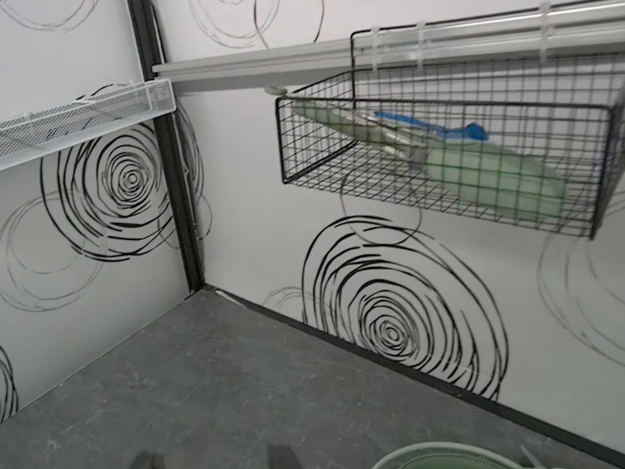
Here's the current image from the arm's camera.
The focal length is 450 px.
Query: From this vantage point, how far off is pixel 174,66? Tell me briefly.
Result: Depth: 74.3 cm.
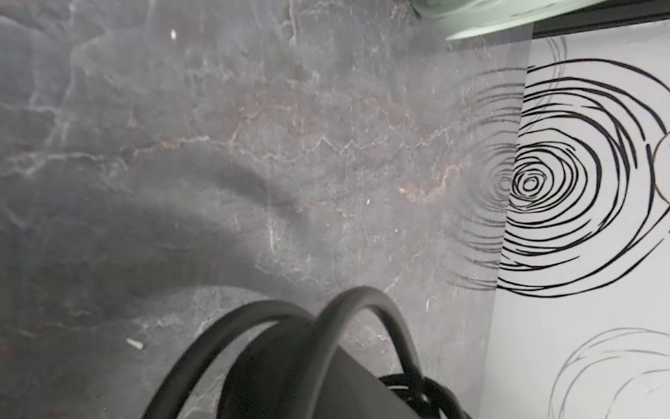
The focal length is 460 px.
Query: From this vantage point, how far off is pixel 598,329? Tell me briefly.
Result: Depth: 65.9 cm.
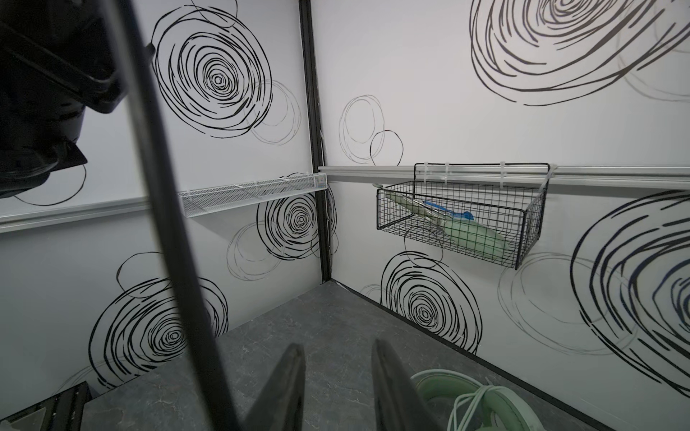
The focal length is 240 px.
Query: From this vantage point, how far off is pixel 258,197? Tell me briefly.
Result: Depth: 73.6 cm.
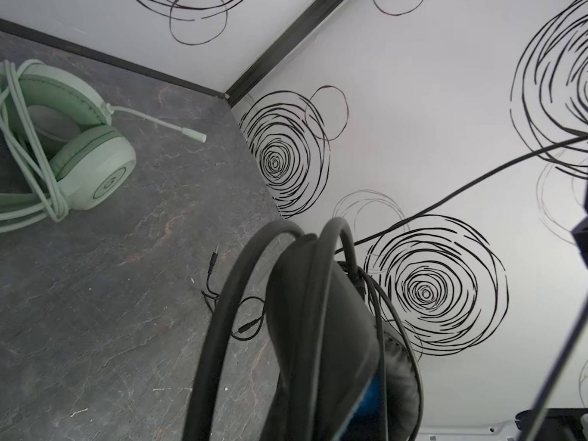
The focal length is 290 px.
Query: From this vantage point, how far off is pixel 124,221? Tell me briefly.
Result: Depth: 41.8 cm.
